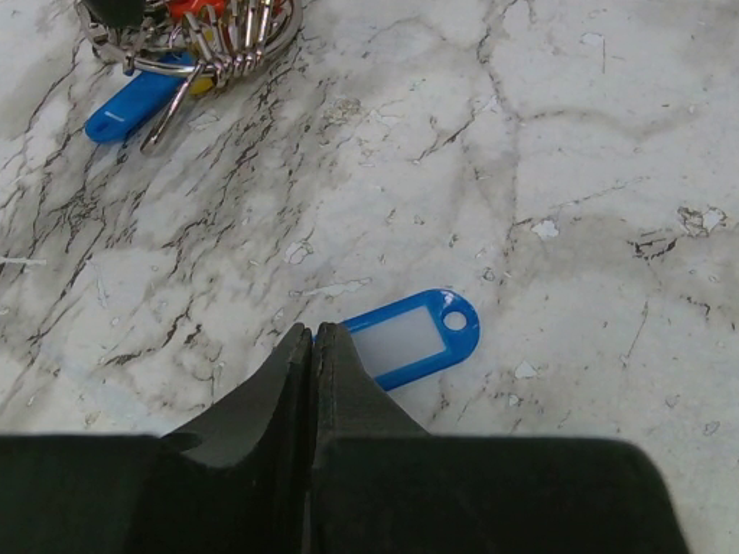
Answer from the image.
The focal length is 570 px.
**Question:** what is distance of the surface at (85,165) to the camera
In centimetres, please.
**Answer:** 19.5 centimetres

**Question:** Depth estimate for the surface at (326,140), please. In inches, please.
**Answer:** 7.5 inches

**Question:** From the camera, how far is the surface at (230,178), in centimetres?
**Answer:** 18.6 centimetres

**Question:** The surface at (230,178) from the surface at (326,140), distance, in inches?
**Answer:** 1.4 inches

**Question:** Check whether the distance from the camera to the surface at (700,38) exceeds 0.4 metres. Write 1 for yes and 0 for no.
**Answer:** 0

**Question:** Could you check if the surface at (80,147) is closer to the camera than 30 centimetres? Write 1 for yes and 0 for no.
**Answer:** 1

